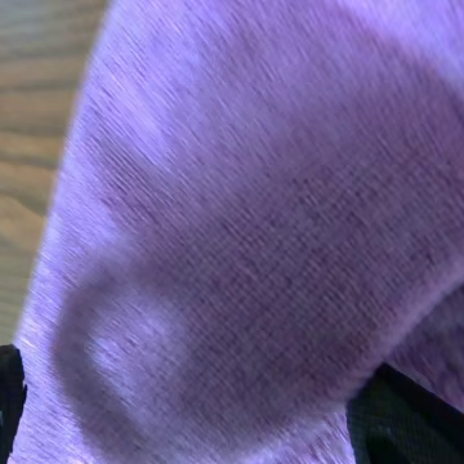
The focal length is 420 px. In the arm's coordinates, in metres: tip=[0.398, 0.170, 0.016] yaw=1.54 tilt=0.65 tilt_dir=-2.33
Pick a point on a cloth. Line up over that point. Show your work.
Cloth: pixel (325, 214)
Spot straight below the gripper: (227, 354)
Error right in the picture ~ 0.025 m
Error up in the picture ~ 0.039 m
Picture right, in the arm's axes = (cos(yaw), sin(yaw)) = (cos(1.54), sin(1.54)) = (0.031, 1.000)
Picture up, in the arm's axes = (-sin(yaw), cos(yaw)) = (-1.000, 0.031)
Move = error right * picture right + error up * picture up = 0.025 * (0.031, 1.000) + 0.039 * (-1.000, 0.031) = (-0.038, 0.026) m
New position = tip + move = (0.398, 0.170) + (-0.038, 0.026) = (0.360, 0.196) m
Length of the move = sqrt((-0.038)**2 + 0.026**2) = 0.046 m
Already lined up (within 0.02 m)? 0.046 >= 0.02, so no
